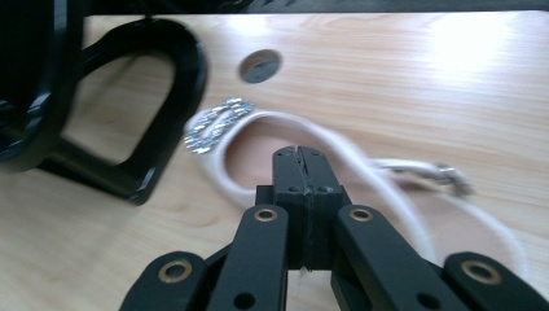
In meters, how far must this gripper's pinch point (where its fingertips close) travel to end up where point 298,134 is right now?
0.13

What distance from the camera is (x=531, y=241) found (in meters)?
0.16

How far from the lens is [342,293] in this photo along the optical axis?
2.81 inches

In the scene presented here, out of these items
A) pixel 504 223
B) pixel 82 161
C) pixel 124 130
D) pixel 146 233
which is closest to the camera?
pixel 504 223

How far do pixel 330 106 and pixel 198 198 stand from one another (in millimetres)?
138

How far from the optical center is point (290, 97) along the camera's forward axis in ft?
0.87

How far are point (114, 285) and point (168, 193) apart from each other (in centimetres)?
8.1

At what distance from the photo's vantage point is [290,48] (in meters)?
0.30

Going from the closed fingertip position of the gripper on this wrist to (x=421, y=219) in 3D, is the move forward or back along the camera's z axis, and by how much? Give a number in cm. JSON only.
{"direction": "forward", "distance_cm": 6.8}

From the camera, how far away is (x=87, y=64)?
1.284 ft

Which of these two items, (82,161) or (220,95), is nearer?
(82,161)

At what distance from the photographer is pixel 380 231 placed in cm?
6.7

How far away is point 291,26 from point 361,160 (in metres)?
0.19

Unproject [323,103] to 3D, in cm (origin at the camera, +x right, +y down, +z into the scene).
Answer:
(4.4, -4.6, 25.0)

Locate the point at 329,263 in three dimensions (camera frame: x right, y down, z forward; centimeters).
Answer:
(1.6, 3.2, 8.3)

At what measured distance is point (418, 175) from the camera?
19.2cm

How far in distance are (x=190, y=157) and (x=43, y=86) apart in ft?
0.40

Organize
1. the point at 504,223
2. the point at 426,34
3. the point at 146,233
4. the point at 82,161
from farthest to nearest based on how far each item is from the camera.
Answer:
the point at 426,34, the point at 146,233, the point at 82,161, the point at 504,223

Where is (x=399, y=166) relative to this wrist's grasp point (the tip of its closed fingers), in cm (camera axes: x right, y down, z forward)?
(7.9, 0.1, 8.5)

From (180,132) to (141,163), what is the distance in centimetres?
4.6

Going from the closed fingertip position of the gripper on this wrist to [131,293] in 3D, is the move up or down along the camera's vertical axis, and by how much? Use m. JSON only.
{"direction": "down", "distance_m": 0.019}

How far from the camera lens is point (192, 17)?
0.39 m

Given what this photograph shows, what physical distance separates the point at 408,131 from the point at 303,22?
0.18m

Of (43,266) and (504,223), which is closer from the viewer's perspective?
(504,223)

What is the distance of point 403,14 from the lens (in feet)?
0.91

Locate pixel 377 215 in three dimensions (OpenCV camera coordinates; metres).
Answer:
(0.027, 0.016, 0.074)
